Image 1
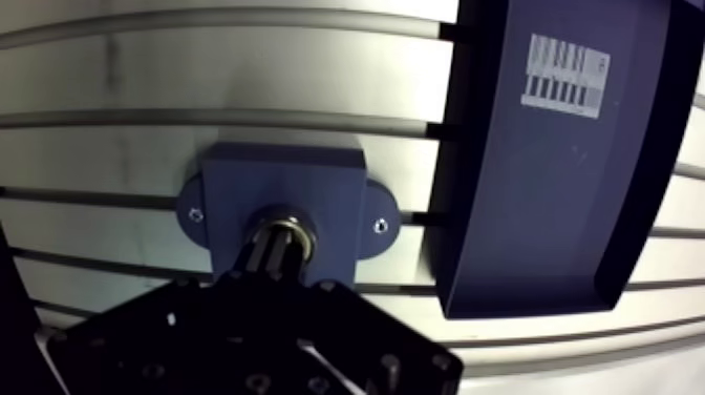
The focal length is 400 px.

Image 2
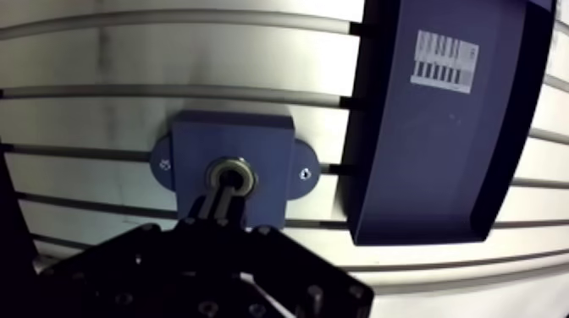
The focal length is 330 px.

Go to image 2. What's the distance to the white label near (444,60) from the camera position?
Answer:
190 mm
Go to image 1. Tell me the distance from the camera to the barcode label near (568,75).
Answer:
173 mm
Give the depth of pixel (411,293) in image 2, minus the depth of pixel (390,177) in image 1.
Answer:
87 mm
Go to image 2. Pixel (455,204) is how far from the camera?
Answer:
243 mm
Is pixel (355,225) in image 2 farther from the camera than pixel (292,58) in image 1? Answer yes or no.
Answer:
yes
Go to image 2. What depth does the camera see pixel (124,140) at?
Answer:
215 mm
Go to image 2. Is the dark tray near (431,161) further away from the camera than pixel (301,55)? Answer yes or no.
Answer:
yes
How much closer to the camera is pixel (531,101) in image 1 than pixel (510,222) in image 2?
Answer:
94 mm
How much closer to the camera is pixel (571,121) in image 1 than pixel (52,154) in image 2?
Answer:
35 mm
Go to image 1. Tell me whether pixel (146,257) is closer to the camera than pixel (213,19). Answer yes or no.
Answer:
no
